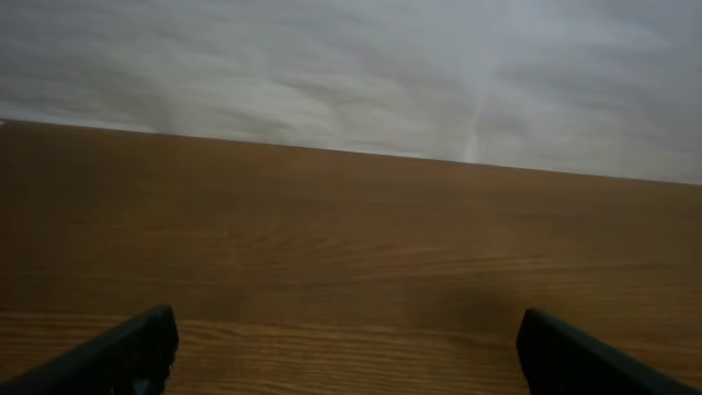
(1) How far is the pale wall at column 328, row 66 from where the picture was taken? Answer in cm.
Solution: 56.6 cm
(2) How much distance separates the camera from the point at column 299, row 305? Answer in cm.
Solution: 32.4 cm
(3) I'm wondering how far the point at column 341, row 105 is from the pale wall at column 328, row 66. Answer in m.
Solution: 0.067 m
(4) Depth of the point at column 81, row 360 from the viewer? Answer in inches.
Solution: 2.6 in
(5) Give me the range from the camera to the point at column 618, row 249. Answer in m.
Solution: 0.463 m
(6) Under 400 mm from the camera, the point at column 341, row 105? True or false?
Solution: False
